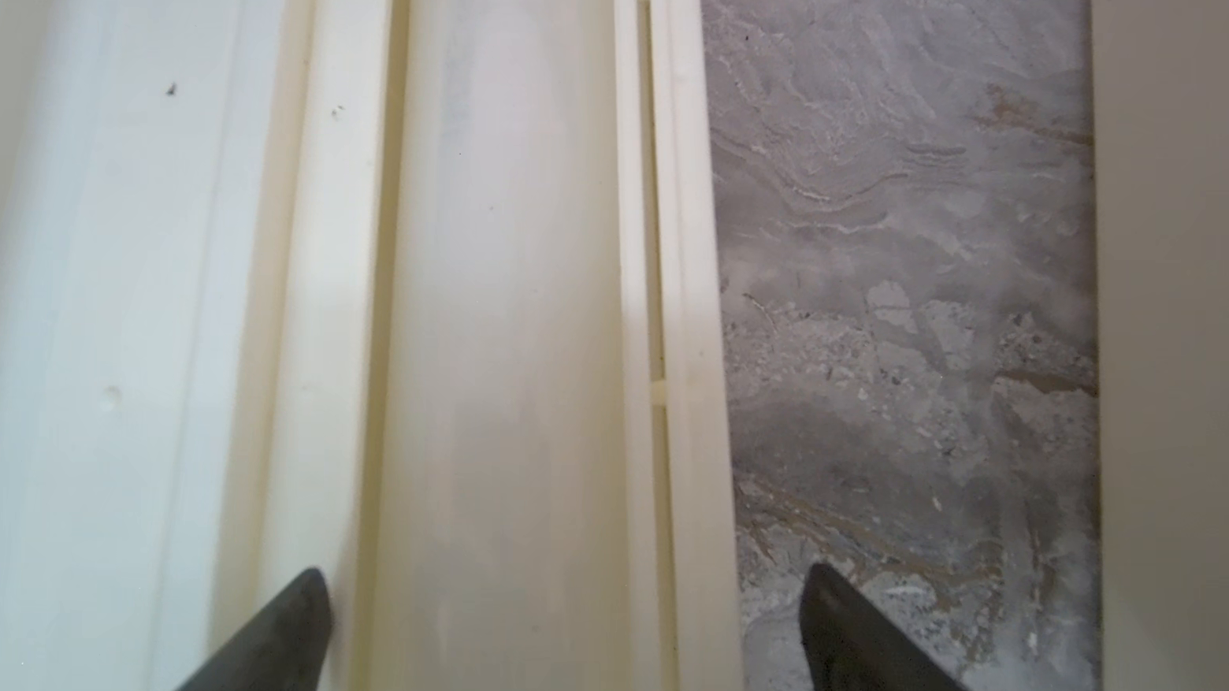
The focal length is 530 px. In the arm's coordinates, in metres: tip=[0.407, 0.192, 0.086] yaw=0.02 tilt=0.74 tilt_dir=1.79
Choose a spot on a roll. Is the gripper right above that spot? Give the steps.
Roll: pixel (500, 241)
Going straight down, the gripper lands at: (617, 534)
Offset right in the image ~ -0.017 m
Offset up in the image ~ 0.065 m
Image right, in the arm's axes = (cos(yaw), sin(yaw)) = (cos(0.02), sin(0.02)) = (1.000, 0.020)
Image up, in the arm's axes = (-sin(yaw), cos(yaw)) = (-0.020, 1.000)
Move = offset right * image right + offset up * image up = -0.017 * (1.000, 0.020) + 0.065 * (-0.020, 1.000) = (-0.018, 0.065) m
Target = tip + move = (0.407, 0.192) + (-0.018, 0.065) = (0.389, 0.257) m
Length of the move = sqrt((-0.018)**2 + 0.065**2) = 0.067 m
Lined up (within 0.02 m)? 0.067 >= 0.02, so no
